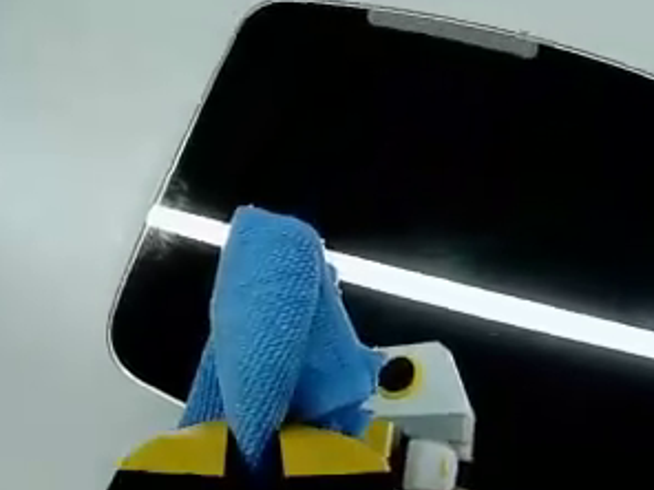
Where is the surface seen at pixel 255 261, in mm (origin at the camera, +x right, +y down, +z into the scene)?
(-17, 4, 112)

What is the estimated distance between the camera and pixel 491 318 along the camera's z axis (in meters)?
0.131

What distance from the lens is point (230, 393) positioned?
3.83 inches

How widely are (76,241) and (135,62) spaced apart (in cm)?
8.9

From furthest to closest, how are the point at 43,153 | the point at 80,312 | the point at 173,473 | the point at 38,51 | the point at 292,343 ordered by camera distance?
the point at 38,51 → the point at 43,153 → the point at 80,312 → the point at 292,343 → the point at 173,473

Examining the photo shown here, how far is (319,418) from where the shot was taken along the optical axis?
10.3 cm

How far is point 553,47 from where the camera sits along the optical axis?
0.153 m

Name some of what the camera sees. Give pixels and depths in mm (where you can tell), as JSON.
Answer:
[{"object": "blue cleaning cloth", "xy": [275, 321], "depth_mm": 105}, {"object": "dark mirror", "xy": [469, 268]}]

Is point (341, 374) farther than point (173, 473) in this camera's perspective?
Yes

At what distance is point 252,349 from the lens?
10.1 centimetres

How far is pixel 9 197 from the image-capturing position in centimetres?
18.0

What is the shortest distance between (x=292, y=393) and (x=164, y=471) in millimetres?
36

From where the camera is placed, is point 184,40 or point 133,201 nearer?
point 133,201

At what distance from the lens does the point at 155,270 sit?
0.500 feet

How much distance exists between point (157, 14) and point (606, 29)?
0.210 meters

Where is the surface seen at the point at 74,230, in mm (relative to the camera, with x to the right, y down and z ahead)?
(-102, -5, 169)

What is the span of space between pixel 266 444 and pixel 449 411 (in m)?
0.052

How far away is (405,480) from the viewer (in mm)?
115
